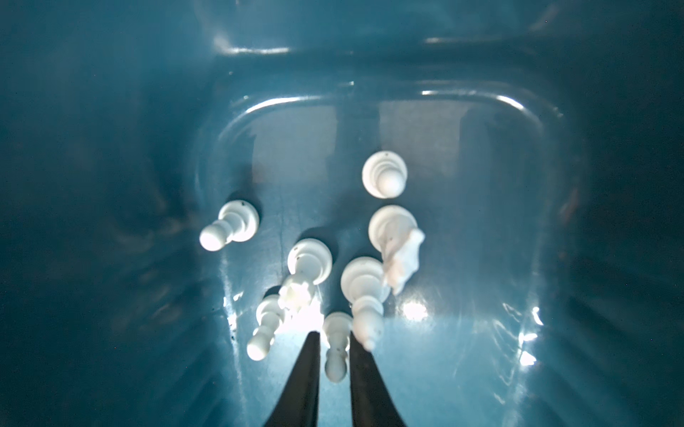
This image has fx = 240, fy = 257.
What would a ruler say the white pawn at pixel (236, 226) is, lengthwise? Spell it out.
Two centimetres

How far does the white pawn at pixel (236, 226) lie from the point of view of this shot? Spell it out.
Nine centimetres

